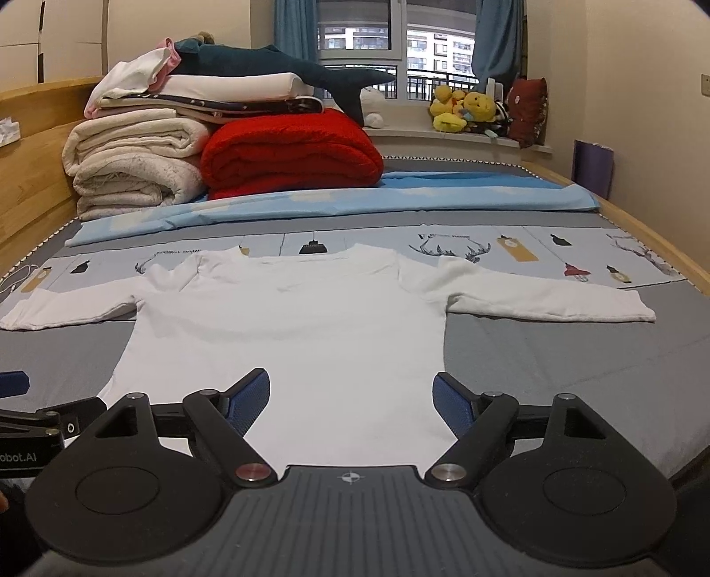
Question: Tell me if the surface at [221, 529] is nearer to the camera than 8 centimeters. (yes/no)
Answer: yes

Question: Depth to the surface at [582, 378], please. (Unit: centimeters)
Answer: 35.3 centimeters

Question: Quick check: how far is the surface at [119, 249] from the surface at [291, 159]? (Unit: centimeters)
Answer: 56.5 centimeters

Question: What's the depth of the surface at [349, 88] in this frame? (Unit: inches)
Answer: 39.0 inches

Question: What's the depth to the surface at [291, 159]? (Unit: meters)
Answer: 0.932 meters

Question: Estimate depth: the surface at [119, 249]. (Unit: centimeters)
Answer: 72.4 centimeters

